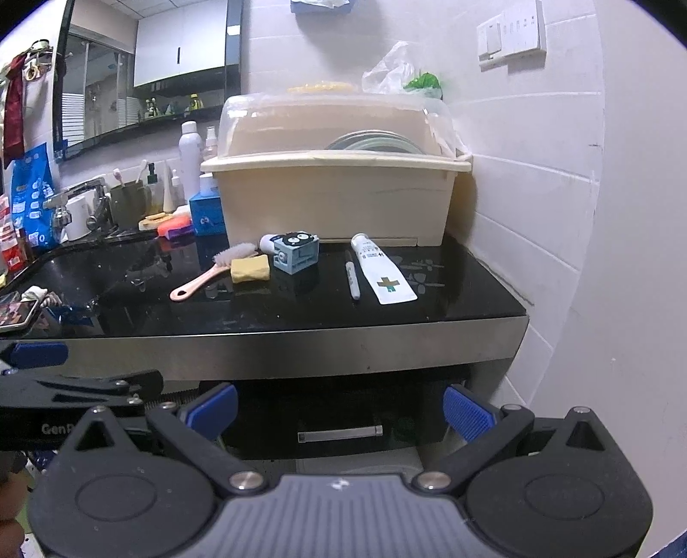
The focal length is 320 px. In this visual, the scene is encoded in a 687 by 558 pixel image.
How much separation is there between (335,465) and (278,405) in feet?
0.821

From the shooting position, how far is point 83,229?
0.650 meters

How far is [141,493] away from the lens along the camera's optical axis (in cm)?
4.5

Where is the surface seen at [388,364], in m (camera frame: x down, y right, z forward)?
(0.063, 0.058, 0.378)

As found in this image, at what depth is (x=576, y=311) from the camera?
28.0 centimetres

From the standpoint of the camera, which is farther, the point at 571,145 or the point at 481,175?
the point at 481,175

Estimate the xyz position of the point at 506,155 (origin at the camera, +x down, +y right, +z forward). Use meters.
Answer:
(-0.226, 0.240, 0.376)

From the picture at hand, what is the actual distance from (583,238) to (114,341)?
0.543 m

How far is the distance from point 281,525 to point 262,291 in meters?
0.371

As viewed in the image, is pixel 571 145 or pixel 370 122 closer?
pixel 571 145

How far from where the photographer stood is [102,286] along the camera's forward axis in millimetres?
418

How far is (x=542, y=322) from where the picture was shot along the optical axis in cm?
34.2

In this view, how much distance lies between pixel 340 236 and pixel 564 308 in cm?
35.4

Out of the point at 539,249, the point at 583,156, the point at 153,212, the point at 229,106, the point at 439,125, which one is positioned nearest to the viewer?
the point at 583,156

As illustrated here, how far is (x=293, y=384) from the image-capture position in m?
0.497

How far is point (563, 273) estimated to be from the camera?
298 millimetres

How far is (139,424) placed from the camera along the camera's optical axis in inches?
3.10

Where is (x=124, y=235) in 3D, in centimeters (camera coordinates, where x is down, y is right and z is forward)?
(-18.9, -53.0, 64.2)

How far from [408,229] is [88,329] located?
50.7cm

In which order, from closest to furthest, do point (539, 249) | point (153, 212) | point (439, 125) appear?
point (539, 249), point (439, 125), point (153, 212)

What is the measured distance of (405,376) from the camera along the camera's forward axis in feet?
1.687

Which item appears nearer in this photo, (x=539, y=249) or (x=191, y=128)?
(x=539, y=249)

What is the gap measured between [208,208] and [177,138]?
292mm
